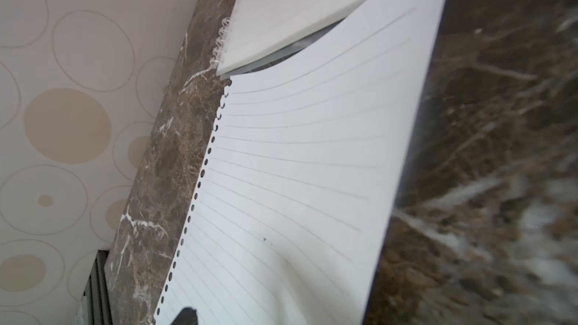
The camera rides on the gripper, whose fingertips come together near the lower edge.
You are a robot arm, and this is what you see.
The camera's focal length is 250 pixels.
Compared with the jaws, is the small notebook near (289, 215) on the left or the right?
From what I can see, right.

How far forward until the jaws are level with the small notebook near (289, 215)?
Estimated 4.0 cm.

